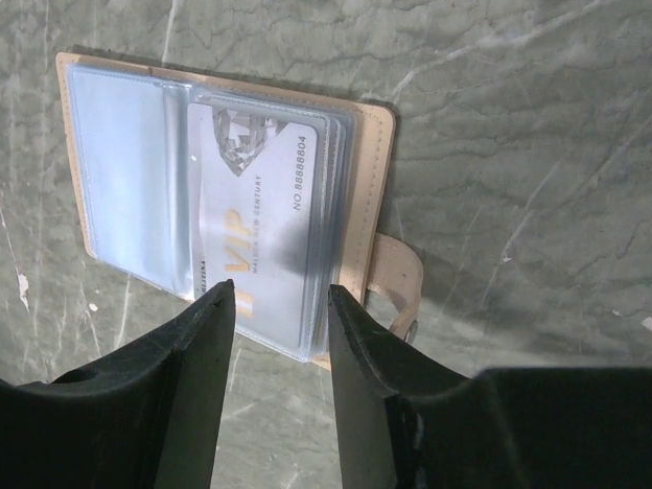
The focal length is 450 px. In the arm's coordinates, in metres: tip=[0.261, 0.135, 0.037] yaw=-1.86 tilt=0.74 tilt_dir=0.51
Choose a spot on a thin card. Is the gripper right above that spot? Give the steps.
Thin card: pixel (253, 149)
Going straight down, the gripper lands at: (303, 276)
Offset right in the image ≈ -0.019 m
Offset up in the image ≈ 0.043 m
Image right, in the arm's axes = (cos(yaw), sin(yaw)) = (cos(-1.86), sin(-1.86)) = (-0.285, -0.958)
Image up, in the arm's axes = (-sin(yaw), cos(yaw)) = (0.958, -0.285)
Move = offset right × image right + offset up × image up = -0.019 × (-0.285, -0.958) + 0.043 × (0.958, -0.285) = (0.047, 0.006) m
New position = tip + move = (0.261, 0.135) + (0.047, 0.006) = (0.308, 0.141) m
Length of the move = √(0.047² + 0.006²) = 0.047 m
Lined up (within 0.02 m)? 0.047 ≥ 0.02, so no
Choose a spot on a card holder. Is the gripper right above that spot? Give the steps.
Card holder: pixel (228, 169)
Going straight down, the gripper lands at: (303, 276)
Offset right in the image ≈ -0.031 m
Offset up in the image ≈ 0.035 m
Image right, in the arm's axes = (cos(yaw), sin(yaw)) = (cos(-1.86), sin(-1.86)) = (-0.285, -0.958)
Image up, in the arm's axes = (-sin(yaw), cos(yaw)) = (0.958, -0.285)
Move = offset right × image right + offset up × image up = -0.031 × (-0.285, -0.958) + 0.035 × (0.958, -0.285) = (0.042, 0.020) m
New position = tip + move = (0.261, 0.135) + (0.042, 0.020) = (0.303, 0.155) m
Length of the move = √(0.042² + 0.020²) = 0.047 m
Lined up (within 0.02 m)? 0.047 ≥ 0.02, so no
